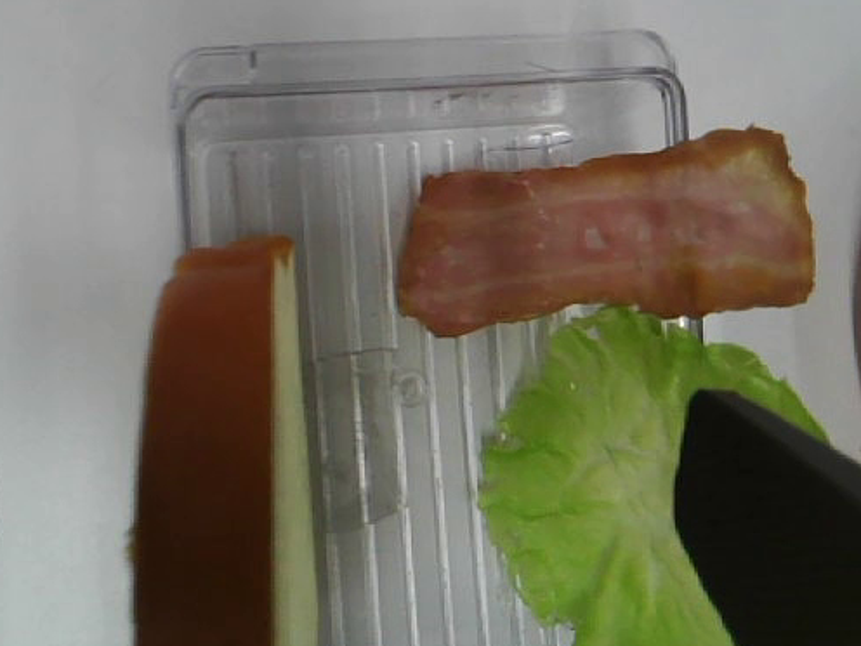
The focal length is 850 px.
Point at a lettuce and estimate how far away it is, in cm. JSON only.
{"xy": [582, 459], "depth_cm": 25.1}
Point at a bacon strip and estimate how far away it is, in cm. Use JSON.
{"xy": [693, 226], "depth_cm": 21.6}
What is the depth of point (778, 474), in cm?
9.8
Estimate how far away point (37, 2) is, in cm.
24.7
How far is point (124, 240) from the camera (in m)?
0.247
